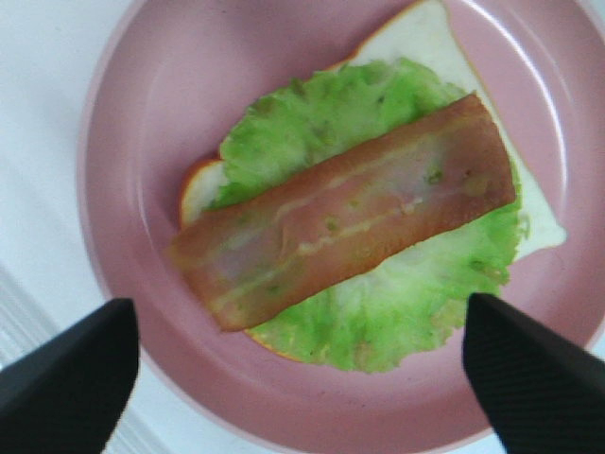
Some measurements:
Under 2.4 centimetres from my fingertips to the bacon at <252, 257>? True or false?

false

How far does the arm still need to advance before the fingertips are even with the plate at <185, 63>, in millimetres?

86 millimetres

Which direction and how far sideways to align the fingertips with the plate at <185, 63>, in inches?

1.7 inches to the left

